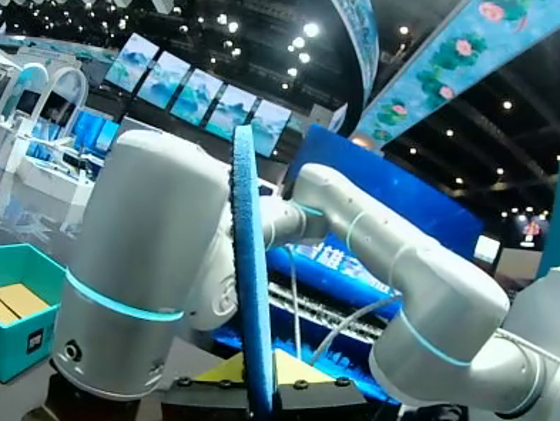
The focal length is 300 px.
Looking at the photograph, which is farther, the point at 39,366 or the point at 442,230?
the point at 442,230

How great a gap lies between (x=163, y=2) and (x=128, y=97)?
8.237 ft

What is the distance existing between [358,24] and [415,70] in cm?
124.7

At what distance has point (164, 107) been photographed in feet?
21.154

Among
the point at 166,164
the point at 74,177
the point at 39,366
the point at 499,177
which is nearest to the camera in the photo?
the point at 166,164

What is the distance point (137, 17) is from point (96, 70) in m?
1.626

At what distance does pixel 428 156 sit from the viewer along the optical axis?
6.613 meters

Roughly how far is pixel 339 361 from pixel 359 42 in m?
4.523

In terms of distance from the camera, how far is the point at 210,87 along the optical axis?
21.679 ft

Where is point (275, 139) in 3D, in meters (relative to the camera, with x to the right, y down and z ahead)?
(-0.097, -1.646, 6.836)

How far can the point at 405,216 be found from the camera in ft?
7.543

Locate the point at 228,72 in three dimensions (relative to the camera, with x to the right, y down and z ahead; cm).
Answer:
(-120.0, -332.0, 661.0)

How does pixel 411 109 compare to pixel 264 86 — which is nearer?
pixel 411 109

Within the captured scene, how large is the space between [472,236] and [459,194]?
5.342 meters

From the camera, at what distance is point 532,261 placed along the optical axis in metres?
5.101

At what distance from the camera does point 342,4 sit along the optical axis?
11.530 ft

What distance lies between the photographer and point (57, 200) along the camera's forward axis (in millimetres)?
4158

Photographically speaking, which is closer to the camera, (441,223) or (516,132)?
(441,223)

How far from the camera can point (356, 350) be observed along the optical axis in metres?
2.327

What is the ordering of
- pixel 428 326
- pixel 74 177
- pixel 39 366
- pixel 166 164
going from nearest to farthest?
pixel 166 164
pixel 428 326
pixel 39 366
pixel 74 177

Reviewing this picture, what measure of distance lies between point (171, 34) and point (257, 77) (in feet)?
7.833

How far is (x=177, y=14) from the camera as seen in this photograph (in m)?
5.364

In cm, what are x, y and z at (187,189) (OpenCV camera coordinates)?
(-5.6, -1.4, 17.8)
